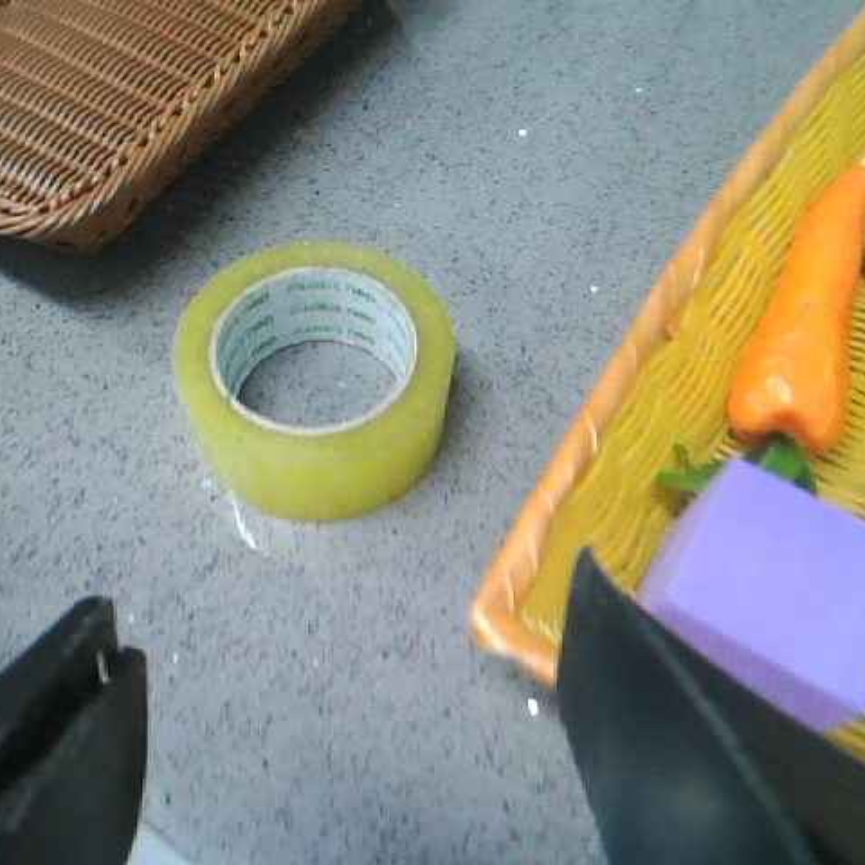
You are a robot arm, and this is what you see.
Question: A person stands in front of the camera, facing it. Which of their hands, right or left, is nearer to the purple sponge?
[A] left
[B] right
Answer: [A] left

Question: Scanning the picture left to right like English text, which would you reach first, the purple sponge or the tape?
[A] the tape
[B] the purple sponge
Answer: [A] the tape

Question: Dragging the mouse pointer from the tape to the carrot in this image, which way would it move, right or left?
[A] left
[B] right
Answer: [B] right

